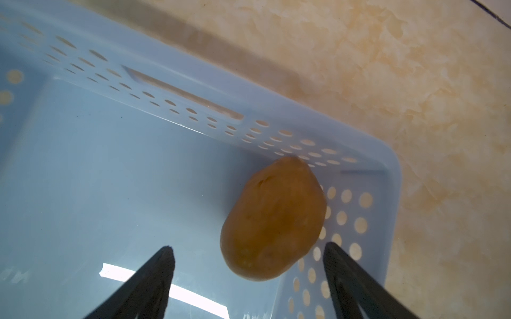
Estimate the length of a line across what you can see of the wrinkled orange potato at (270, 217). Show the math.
Actual size: about 6.0 cm
Opposite edges: (238, 199), (314, 242)
Size in the image = sqrt((314 - 238)^2 + (242 - 199)^2) = 87 px
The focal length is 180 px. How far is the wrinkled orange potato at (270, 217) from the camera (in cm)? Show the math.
Depth = focal length * actual size / size in the image = 180 * 6.0 / 87 = 12.4 cm
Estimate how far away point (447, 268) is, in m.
0.20
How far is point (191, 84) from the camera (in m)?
0.09
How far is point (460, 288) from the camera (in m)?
0.20
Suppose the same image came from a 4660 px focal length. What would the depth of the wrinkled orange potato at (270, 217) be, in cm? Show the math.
Depth = focal length * actual size / size in the image = 4660 * 6.0 / 87 = 321.4 cm
